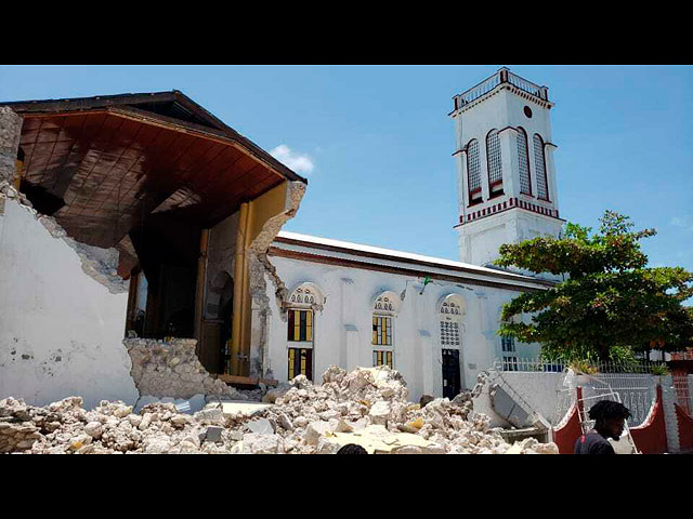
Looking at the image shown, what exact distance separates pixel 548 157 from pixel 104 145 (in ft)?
96.7

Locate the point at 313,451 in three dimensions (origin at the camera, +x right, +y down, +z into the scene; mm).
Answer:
(-526, 3062, 8609)

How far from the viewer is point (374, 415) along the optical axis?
10672mm

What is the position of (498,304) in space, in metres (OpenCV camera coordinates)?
(6.87, 2.03, 24.41)

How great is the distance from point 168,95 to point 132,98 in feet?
2.74

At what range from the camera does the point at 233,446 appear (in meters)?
8.77

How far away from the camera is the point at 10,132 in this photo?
1032 centimetres

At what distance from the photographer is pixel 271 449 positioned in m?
8.34

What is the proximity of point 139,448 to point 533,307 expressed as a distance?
38.6 feet

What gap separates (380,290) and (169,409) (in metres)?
11.4

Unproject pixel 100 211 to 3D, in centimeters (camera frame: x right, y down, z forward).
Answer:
(-789, -154, 1731)

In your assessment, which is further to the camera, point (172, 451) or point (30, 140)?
point (30, 140)

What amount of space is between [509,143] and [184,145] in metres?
24.3

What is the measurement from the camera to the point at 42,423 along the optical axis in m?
8.46

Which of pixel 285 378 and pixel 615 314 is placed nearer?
pixel 615 314

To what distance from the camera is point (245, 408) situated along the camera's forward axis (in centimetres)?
1114

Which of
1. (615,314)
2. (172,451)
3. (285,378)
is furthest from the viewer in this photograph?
(285,378)

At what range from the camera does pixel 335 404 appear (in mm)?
11391

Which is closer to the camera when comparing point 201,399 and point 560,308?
point 201,399

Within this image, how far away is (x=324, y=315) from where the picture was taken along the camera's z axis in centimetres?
1891

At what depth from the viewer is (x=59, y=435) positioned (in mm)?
8352

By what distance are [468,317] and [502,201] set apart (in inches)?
479

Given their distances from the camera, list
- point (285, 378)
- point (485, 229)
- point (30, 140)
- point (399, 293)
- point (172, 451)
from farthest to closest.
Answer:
point (485, 229) → point (399, 293) → point (285, 378) → point (30, 140) → point (172, 451)
